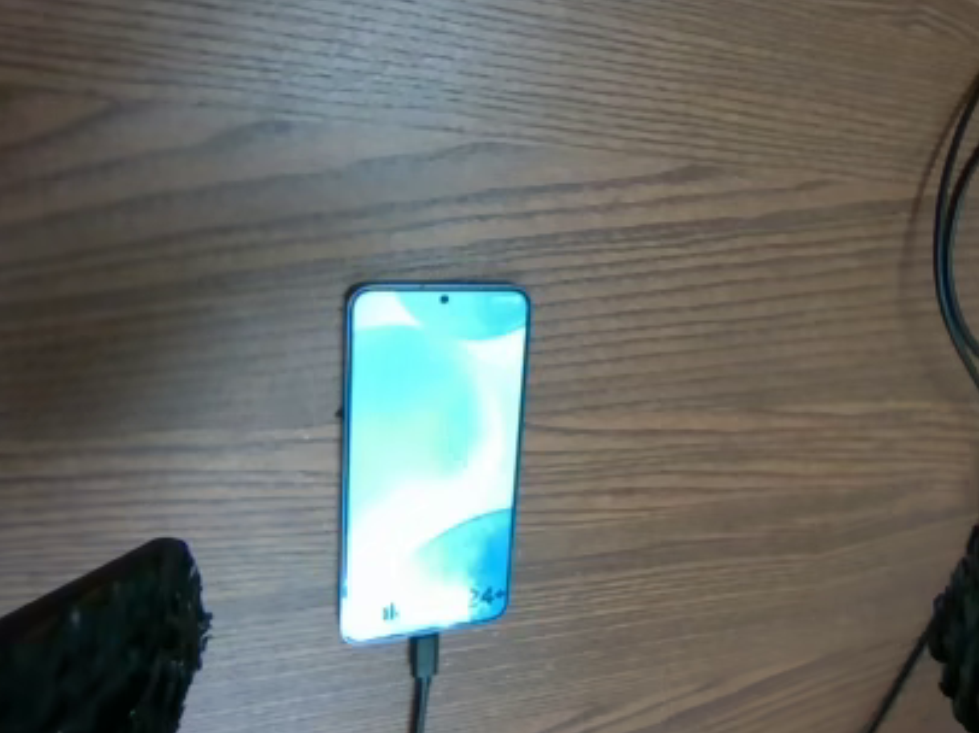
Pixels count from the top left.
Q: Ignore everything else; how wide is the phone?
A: The real width of the phone is roughly 7.4 centimetres.
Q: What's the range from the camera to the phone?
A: The distance between the lens and the phone is 31.9 centimetres.
